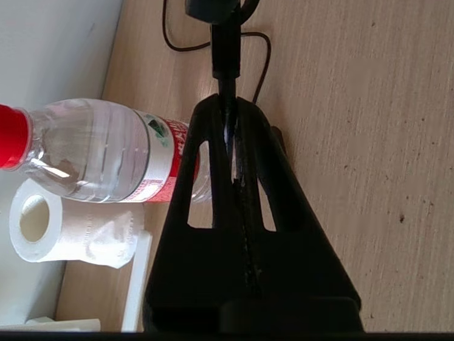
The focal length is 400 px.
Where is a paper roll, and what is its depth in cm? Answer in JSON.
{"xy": [61, 229], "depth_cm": 33.2}
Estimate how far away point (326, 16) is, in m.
0.341
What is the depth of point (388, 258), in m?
0.275
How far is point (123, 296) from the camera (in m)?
0.405
